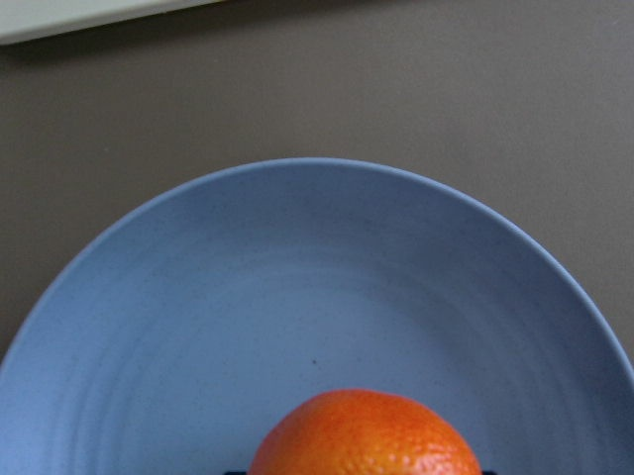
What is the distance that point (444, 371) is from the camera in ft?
0.587

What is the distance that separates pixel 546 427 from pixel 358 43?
0.176 metres

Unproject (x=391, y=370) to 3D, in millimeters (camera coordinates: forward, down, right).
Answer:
(179, 53, 29)

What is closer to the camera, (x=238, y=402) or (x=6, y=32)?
(x=238, y=402)

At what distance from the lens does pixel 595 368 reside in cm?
15.9

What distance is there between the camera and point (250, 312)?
0.186m

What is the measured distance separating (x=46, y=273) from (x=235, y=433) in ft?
0.346

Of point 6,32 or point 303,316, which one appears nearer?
point 303,316

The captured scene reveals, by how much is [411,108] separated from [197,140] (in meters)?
0.096

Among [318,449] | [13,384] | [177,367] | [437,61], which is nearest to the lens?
[318,449]

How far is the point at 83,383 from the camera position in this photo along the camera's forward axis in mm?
172

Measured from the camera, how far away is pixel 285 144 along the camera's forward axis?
20.1 cm

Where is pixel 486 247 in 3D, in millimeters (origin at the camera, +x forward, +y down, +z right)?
(172, 4, 63)

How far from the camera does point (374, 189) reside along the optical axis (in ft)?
0.564

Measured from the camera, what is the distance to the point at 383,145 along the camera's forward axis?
0.199 meters

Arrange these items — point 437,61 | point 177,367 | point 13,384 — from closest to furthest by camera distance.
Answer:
1. point 13,384
2. point 177,367
3. point 437,61

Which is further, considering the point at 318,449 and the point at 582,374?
the point at 582,374

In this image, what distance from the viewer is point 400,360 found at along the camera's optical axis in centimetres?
18.0

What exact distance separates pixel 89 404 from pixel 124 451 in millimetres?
23

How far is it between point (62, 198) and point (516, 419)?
0.207 m

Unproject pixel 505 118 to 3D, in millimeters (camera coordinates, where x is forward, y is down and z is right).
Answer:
(199, -51, 82)

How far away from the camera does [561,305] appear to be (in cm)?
16.5

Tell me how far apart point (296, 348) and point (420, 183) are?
0.264 feet
